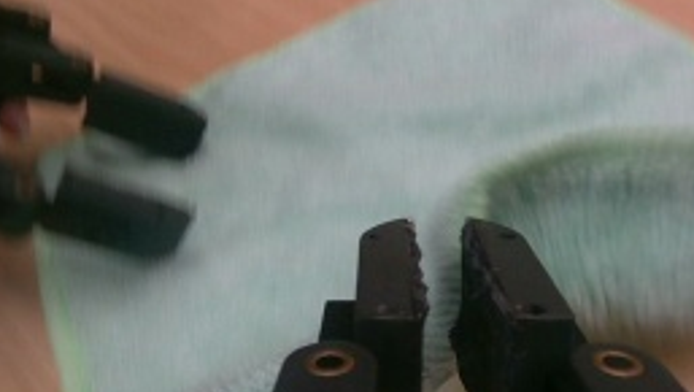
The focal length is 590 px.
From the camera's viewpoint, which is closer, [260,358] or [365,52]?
[260,358]

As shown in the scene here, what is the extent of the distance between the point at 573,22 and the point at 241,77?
140 millimetres

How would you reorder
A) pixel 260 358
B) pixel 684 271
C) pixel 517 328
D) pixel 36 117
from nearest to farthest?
pixel 517 328 → pixel 684 271 → pixel 260 358 → pixel 36 117

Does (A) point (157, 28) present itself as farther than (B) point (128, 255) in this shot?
Yes

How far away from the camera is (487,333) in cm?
8.2

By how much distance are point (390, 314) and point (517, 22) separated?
20.5 centimetres

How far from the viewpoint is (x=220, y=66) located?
27.1 centimetres

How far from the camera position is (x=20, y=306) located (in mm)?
204

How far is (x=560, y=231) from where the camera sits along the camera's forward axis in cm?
16.1

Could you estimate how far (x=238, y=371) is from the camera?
170 mm

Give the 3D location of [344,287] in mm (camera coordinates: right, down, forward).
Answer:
(-1, 28, 180)

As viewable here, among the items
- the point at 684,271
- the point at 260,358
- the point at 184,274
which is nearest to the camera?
the point at 684,271

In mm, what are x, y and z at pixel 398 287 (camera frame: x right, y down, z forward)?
(7, 13, 83)

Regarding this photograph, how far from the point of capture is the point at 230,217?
0.210 meters

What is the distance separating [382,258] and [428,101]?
5.63 inches

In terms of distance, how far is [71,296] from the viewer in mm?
201

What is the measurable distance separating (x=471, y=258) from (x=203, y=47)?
22.3 cm

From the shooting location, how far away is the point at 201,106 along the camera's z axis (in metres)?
0.251

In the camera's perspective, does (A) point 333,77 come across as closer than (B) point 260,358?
No

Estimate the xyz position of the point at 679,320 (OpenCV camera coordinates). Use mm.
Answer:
(90, 33, 150)

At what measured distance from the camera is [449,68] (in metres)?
0.236

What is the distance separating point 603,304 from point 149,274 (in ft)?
0.468

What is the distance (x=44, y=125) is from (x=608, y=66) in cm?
23.6
